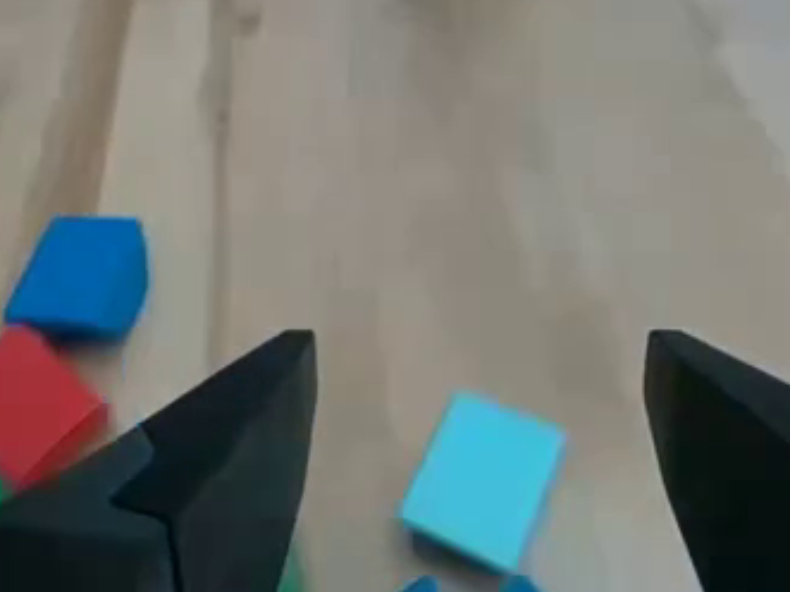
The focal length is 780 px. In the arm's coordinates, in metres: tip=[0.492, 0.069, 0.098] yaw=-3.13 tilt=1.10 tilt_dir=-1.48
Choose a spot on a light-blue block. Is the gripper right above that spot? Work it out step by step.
Light-blue block: at (480, 481)
Spot straight below the gripper: (510, 561)
Error right in the picture ~ -0.005 m
Error up in the picture ~ 0.019 m
Picture right, in the arm's axes = (cos(yaw), sin(yaw)) = (cos(-3.13), sin(-3.13)) = (-1.000, -0.012)
Picture up, in the arm's axes = (-sin(yaw), cos(yaw)) = (0.012, -1.000)
Move = error right * picture right + error up * picture up = -0.005 * (-1.000, -0.012) + 0.019 * (0.012, -1.000) = (0.005, -0.019) m
Goal = tip + move = (0.492, 0.069) + (0.005, -0.019) = (0.497, 0.050) m
Length of the move = sqrt(0.005**2 + (-0.019)**2) = 0.01965 m
Lined up (within 0.02 m)? 0.01965 < 0.02, so yes
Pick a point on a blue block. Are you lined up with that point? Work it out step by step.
Blue block: at (82, 270)
Spot straight below the gripper: (510, 561)
Error right in the picture ~ -0.118 m
Error up in the picture ~ 0.083 m
Picture right, in the arm's axes = (cos(yaw), sin(yaw)) = (cos(-3.13), sin(-3.13)) = (-1.000, -0.012)
Picture up, in the arm's axes = (-sin(yaw), cos(yaw)) = (0.012, -1.000)
Move = error right * picture right + error up * picture up = -0.118 * (-1.000, -0.012) + 0.083 * (0.012, -1.000) = (0.119, -0.082) m
Goal = tip + move = (0.492, 0.069) + (0.119, -0.082) = (0.611, -0.013) m
Length of the move = sqrt(0.119**2 + (-0.082)**2) = 0.145 m
Lined up (within 0.02 m)? 0.145 >= 0.02, so no
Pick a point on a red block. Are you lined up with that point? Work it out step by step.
Red block: at (20, 399)
Spot straight below the gripper: (510, 561)
Error right in the picture ~ -0.125 m
Error up in the picture ~ 0.042 m
Picture right, in the arm's axes = (cos(yaw), sin(yaw)) = (cos(-3.13), sin(-3.13)) = (-1.000, -0.012)
Picture up, in the arm's axes = (-sin(yaw), cos(yaw)) = (0.012, -1.000)
Move = error right * picture right + error up * picture up = -0.125 * (-1.000, -0.012) + 0.042 * (0.012, -1.000) = (0.126, -0.041) m
Goal = tip + move = (0.492, 0.069) + (0.126, -0.041) = (0.618, 0.028) m
Length of the move = sqrt(0.126**2 + (-0.041)**2) = 0.133 m
Lined up (within 0.02 m)? 0.133 >= 0.02, so no
